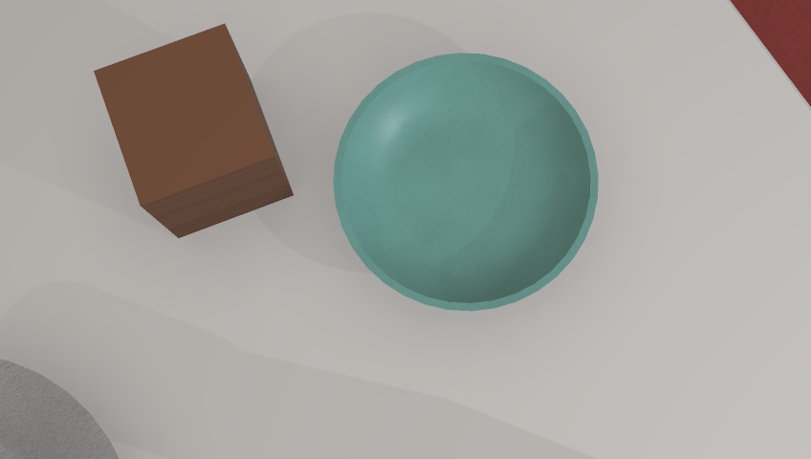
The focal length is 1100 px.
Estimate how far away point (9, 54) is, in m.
0.454
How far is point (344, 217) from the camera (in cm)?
42.1
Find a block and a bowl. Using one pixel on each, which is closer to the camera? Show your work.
Block: at (193, 132), depth ≈ 38.3 cm
Bowl: at (466, 182), depth ≈ 43.8 cm
Compare the depths: 38.3 < 43.8
Answer: block
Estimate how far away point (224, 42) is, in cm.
38.9
